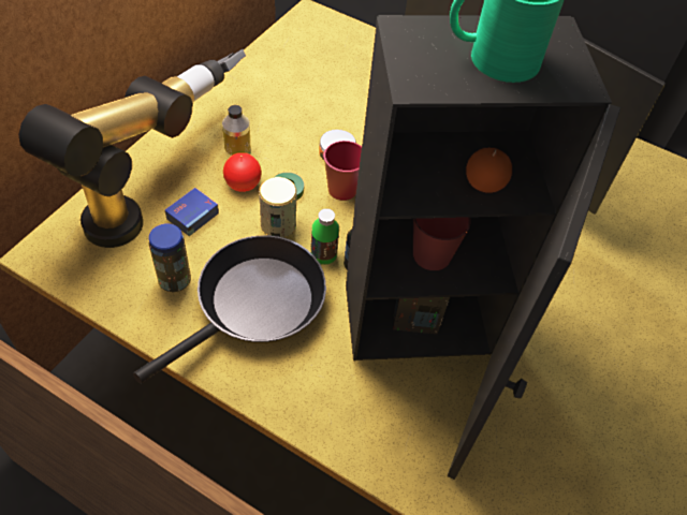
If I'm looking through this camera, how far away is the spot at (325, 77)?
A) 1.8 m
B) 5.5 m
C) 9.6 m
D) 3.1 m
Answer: A
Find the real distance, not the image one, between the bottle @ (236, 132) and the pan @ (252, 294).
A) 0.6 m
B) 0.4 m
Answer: B
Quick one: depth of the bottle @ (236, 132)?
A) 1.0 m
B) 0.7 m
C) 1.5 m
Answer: C
